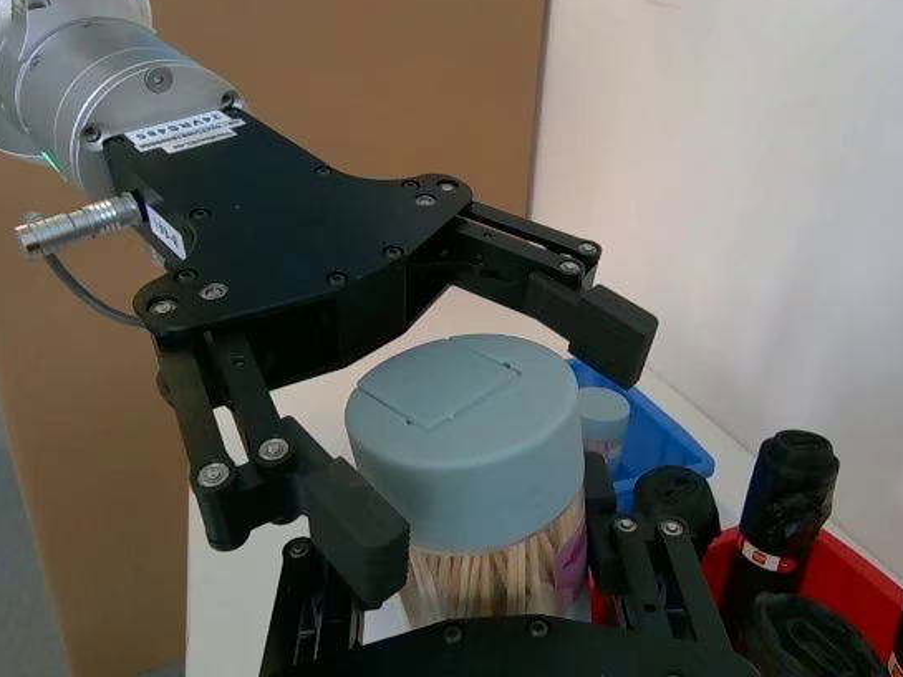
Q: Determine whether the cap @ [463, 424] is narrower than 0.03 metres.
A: No
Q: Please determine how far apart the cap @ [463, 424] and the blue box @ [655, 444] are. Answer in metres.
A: About 0.454 metres
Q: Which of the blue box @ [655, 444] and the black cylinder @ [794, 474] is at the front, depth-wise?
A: The black cylinder
